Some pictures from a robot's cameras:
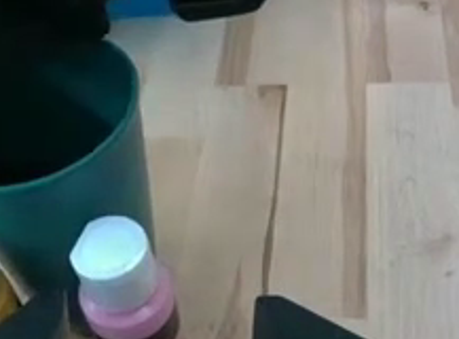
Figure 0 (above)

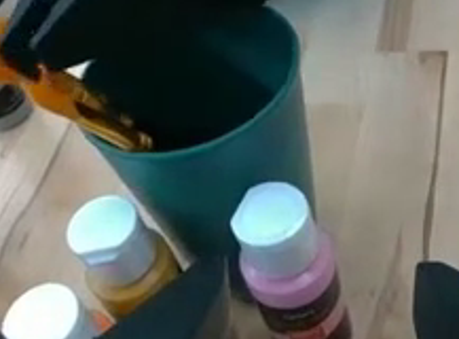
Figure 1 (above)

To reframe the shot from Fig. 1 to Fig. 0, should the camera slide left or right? right
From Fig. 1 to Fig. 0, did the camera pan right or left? right
